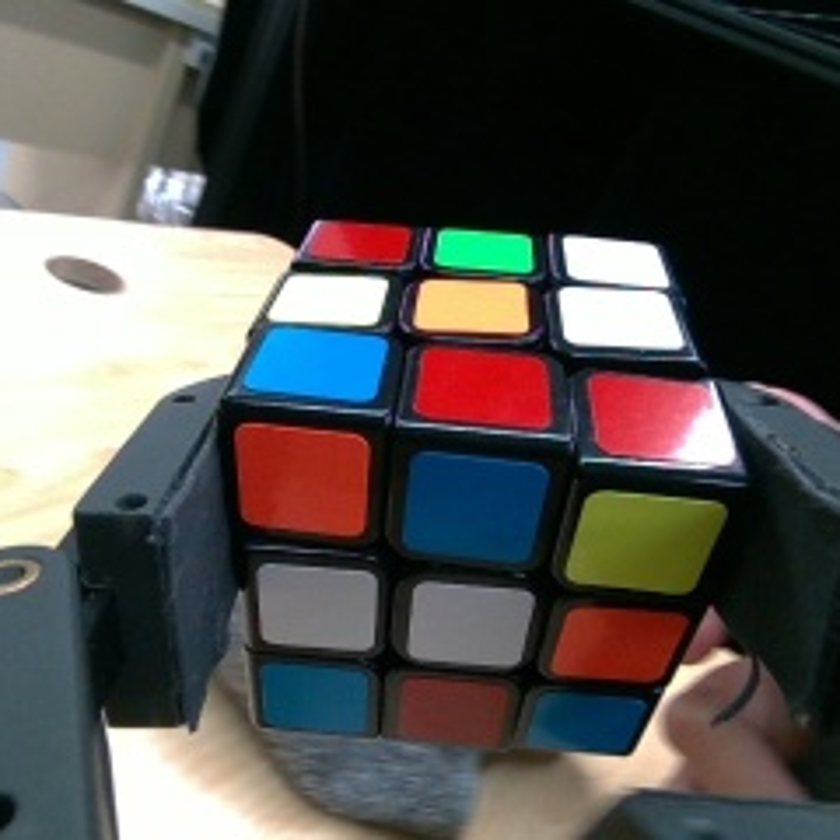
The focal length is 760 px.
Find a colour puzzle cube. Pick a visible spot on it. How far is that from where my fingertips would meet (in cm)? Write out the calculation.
Where the fingertips would meet: pixel (456, 462), depth ≈ 11.2 cm
Colour puzzle cube: pixel (484, 467), depth ≈ 8.5 cm
Ahead = object depth - fingertip depth = 8.5 - 11.2 = -2.7 cm
Right of the fingertips ≈ 0.1 cm
Down from the fingertips ≈ -0.1 cm
Total distance = sqrt(ahead^2 + right^2 + down^2) = sqrt((-2.7)^2 + 0.1^2 + (-0.1)^2) = 2.7 cm
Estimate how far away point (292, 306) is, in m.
0.102
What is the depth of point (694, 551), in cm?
8.5
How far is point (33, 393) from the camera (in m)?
0.342
